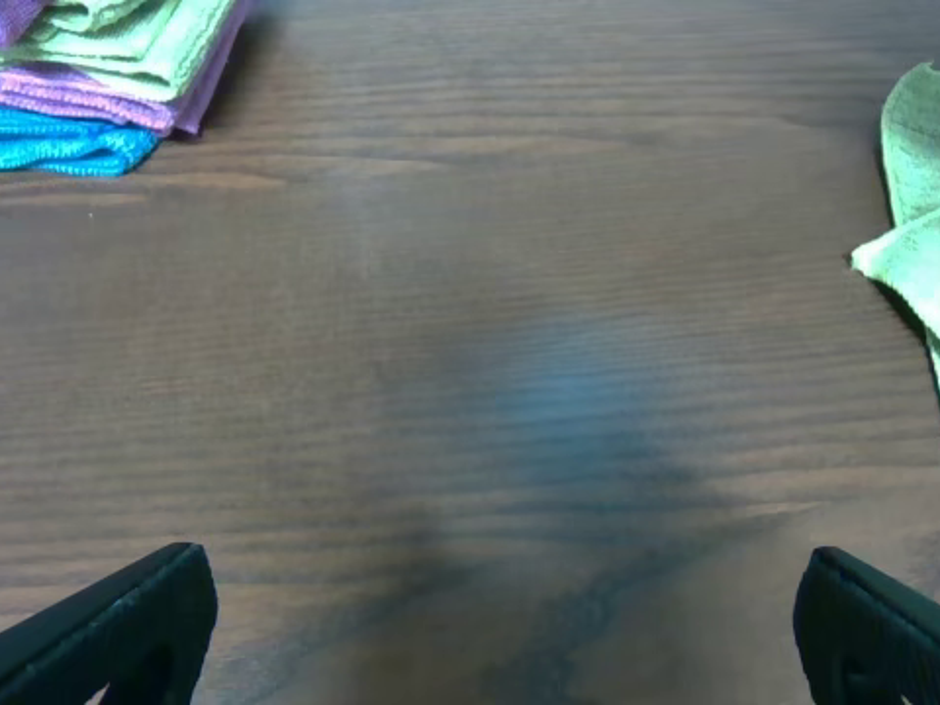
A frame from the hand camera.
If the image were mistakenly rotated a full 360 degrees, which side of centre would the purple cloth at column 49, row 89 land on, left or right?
left
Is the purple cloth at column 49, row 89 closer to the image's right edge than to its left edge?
no
